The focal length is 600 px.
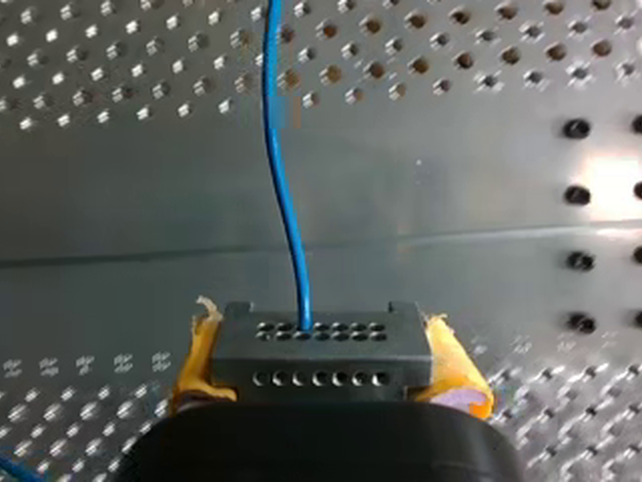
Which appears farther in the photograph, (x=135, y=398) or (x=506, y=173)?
(x=135, y=398)

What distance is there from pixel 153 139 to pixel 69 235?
6.5 centimetres

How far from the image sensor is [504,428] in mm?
296

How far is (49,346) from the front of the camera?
0.309 m

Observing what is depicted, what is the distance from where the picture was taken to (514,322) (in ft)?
0.948

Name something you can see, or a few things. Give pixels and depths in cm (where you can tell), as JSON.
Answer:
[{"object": "blue cable", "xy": [283, 181]}, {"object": "dark connector", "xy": [315, 350], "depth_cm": 10.9}]

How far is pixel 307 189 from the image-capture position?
28.9 centimetres

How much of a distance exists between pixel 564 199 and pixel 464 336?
0.257ft

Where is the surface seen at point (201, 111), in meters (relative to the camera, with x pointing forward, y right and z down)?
(0.288, -0.057, -0.061)

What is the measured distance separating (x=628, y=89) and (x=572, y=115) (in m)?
0.026

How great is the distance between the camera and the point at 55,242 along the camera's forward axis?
0.302 meters

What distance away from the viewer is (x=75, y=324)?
1.005ft

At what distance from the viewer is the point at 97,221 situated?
0.980 ft

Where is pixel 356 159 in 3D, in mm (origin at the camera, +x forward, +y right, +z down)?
(285, 17, -38)

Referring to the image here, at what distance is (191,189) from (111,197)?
0.133ft

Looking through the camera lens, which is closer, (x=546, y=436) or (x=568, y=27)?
(x=568, y=27)

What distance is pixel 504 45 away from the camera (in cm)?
27.4

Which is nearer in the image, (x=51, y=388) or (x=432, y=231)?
(x=432, y=231)
